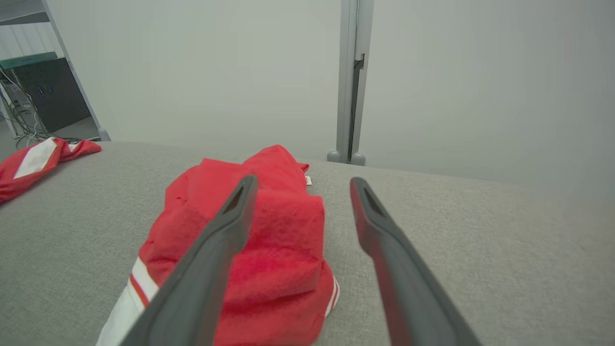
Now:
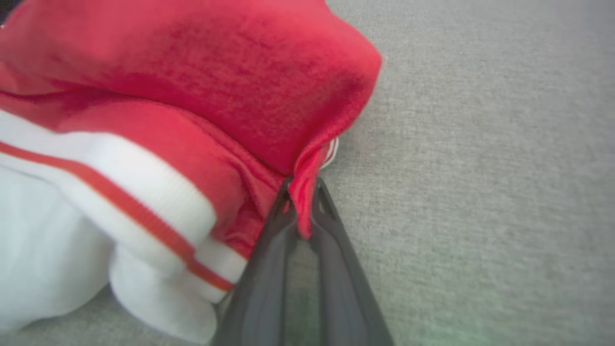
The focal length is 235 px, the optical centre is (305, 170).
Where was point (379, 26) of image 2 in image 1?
[345, 205]
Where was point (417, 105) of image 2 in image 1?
[360, 270]
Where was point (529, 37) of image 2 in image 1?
[434, 223]
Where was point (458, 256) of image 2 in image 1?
out of view
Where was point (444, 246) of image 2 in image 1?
out of view
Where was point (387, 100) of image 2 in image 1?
[343, 265]
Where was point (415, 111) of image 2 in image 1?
[358, 275]
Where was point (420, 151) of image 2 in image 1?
[357, 303]
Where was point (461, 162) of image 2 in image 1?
[379, 313]
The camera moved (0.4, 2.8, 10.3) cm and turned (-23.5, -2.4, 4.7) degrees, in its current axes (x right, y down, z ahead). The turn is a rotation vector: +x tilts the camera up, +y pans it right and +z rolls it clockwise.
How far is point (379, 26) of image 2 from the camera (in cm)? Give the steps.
In image 1: (345, 205)
Lens distortion: small
With the camera's turn undone = (345, 205) rotated by (23.5, 2.4, -4.7) degrees = (355, 103)
Disparity in y = 103 - 26 = 77 px
Pixels from centre = 103 - 170 = -67 px
Depth = (focal length * move down - pixels from centre * move ahead) / disparity = (235 * 2.8 - (-67) * 10.3) / 77 = (658 - (-690.1)) / 77 = 1348.1 / 77 = 17.5 cm
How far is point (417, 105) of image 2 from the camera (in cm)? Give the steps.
In image 1: (360, 270)
Lens distortion: small
With the camera's turn undone = (360, 270) rotated by (23.5, 2.4, -4.7) degrees = (370, 164)
Disparity in y = 164 - 105 = 59 px
Pixels from centre = 164 - 170 = -6 px
Depth = (focal length * move down - pixels from centre * move ahead) / disparity = (235 * 2.8 - (-6) * 10.3) / 59 = (658 - (-61.8)) / 59 = 719.8 / 59 = 12.2 cm
